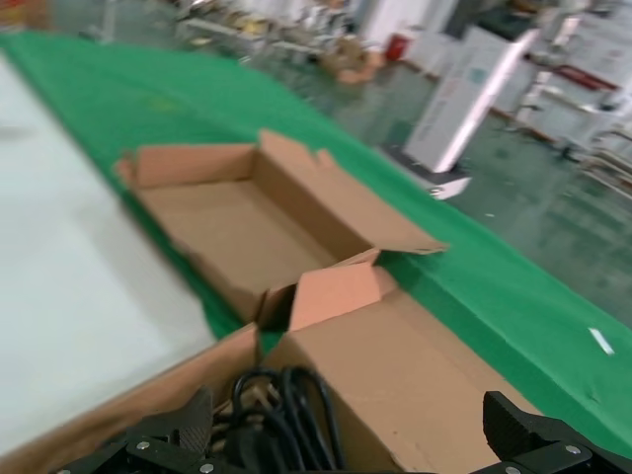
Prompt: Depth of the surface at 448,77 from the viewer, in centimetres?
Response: The surface at 448,77 has a depth from the camera of 230.7 centimetres.

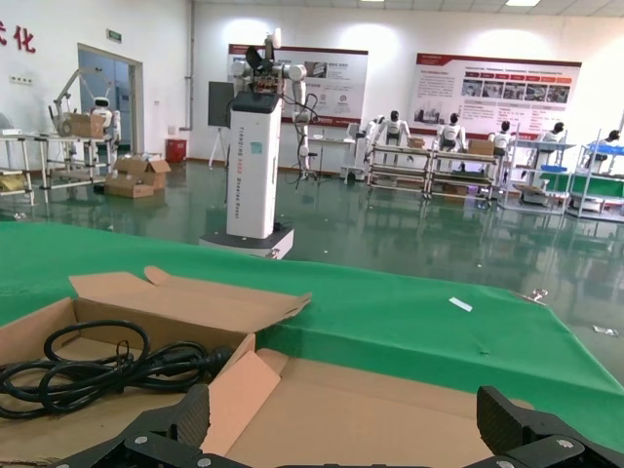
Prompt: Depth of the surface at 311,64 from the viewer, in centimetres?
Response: The surface at 311,64 has a depth from the camera of 630.2 centimetres.

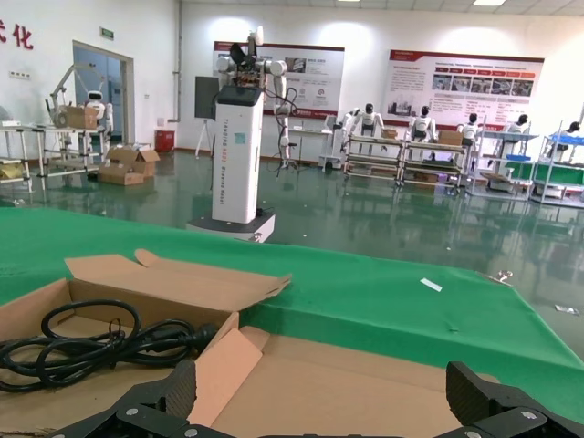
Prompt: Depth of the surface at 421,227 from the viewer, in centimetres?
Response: The surface at 421,227 has a depth from the camera of 382.6 centimetres.

